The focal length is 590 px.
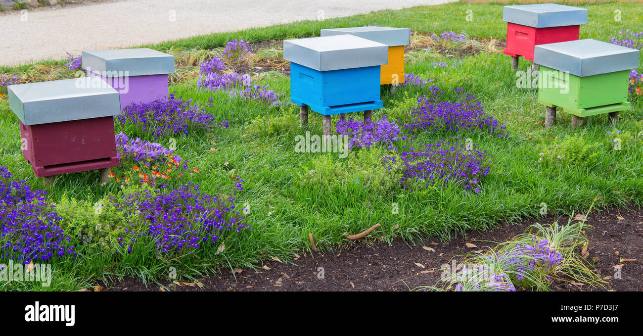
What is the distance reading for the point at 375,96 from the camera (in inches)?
208

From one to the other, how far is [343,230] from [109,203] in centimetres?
151

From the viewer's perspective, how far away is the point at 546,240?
365 cm

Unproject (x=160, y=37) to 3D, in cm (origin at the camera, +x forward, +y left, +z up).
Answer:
(1041, 287, 232)

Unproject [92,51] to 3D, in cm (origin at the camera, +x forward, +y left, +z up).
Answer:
(586, 229, 116)

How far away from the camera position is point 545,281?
3.40 m

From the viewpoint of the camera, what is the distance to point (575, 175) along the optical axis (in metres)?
4.62

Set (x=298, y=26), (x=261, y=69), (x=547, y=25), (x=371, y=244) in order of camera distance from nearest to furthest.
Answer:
(x=371, y=244) < (x=547, y=25) < (x=261, y=69) < (x=298, y=26)

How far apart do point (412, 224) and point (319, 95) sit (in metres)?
1.61

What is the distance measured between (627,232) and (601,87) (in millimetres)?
1769

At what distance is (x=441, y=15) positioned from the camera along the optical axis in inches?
480

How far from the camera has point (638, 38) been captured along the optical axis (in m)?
8.30

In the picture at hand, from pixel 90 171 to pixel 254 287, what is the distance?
1.85 metres

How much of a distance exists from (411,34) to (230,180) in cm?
634

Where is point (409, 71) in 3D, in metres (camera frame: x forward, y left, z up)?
(7.61, -1.14, 1.25)

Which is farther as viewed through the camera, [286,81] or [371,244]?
[286,81]

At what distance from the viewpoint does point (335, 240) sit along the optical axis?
12.8 feet

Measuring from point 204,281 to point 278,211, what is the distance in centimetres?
86

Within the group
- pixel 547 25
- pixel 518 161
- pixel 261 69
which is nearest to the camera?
pixel 518 161

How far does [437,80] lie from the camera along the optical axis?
6.86 meters

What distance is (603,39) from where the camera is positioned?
341 inches

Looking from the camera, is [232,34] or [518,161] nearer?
[518,161]

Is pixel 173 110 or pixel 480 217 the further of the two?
pixel 173 110
